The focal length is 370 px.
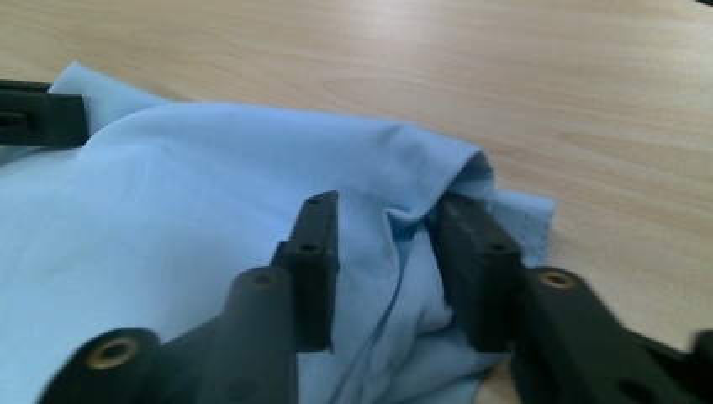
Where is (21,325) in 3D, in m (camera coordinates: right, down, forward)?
(-0.119, 0.044, 0.129)

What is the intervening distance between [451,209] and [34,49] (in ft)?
1.096

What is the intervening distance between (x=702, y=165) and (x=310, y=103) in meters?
0.138

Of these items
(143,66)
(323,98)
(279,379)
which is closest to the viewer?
(279,379)

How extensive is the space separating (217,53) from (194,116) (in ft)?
0.248

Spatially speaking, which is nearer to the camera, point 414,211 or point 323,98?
point 414,211

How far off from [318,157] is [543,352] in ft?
0.250

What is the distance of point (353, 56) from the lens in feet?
0.553

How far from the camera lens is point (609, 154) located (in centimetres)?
11.6

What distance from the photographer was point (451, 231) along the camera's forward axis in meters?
0.084

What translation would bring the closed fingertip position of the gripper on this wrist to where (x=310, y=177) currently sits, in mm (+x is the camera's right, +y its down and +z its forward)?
(-23, -14, 1)

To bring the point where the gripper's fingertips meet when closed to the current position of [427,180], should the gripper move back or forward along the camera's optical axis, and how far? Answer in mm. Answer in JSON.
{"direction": "back", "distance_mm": 20}

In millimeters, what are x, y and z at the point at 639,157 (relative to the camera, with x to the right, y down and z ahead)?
(88, -14, 113)

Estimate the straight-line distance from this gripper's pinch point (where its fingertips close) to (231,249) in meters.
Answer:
0.049

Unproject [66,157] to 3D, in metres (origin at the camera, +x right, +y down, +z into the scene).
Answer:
(-0.142, -0.022, 0.178)

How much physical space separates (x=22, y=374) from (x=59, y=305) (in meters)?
0.022

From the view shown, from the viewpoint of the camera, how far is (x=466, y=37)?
0.155 meters

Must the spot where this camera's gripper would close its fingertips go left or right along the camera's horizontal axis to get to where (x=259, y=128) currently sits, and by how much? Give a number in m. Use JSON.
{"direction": "left", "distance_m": 0.042}

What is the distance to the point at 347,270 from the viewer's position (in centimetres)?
9.5

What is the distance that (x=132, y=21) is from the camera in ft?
0.805

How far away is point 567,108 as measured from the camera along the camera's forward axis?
12.7cm

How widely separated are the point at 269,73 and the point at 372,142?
0.105 metres

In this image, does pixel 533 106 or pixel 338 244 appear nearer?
pixel 338 244

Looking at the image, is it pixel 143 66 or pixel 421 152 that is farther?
pixel 143 66

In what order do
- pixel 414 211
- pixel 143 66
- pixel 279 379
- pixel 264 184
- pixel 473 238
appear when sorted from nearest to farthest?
pixel 279 379 → pixel 473 238 → pixel 414 211 → pixel 264 184 → pixel 143 66

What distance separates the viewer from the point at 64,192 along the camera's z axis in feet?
0.537

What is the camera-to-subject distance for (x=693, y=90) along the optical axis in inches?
4.63
